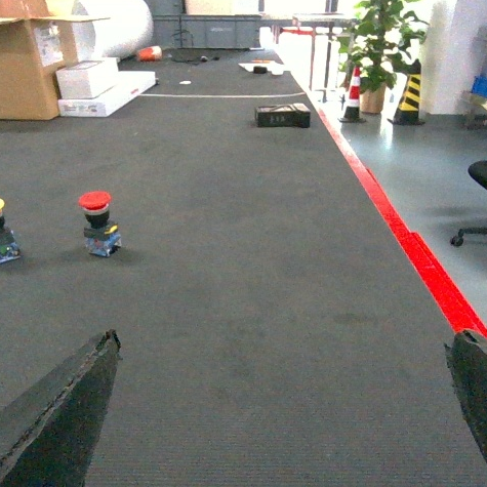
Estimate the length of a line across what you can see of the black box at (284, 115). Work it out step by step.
True span ≈ 14.3 cm
Endpoints: (255, 115), (310, 115)
Span in pixels = 310 − 255 = 55 px
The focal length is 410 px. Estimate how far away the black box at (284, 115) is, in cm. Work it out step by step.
Distance from the camera = focal length × true span / span in pixels = 410 × 14.3 / 55 = 106.6 cm
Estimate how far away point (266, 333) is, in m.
0.42
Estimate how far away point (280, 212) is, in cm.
67.2
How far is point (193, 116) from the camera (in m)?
1.20
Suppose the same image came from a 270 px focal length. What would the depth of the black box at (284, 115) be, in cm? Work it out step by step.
Distance from the camera = focal length × true span / span in pixels = 270 × 14.3 / 55 = 70.2 cm
